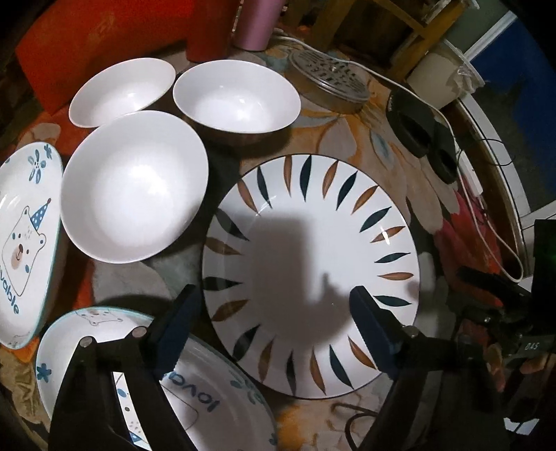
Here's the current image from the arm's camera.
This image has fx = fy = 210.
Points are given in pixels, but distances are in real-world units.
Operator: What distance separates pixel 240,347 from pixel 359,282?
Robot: 12.1 centimeters
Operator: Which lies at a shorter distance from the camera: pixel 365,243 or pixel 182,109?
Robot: pixel 182,109
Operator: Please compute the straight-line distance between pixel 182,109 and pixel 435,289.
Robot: 35.0 centimeters
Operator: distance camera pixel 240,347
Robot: 12.1 centimeters
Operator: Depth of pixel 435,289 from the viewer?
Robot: 22.8 centimeters
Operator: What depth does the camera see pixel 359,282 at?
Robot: 18.5 centimeters
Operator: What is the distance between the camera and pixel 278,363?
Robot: 13.2 centimeters
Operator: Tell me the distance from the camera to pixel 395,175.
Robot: 26.2 centimeters
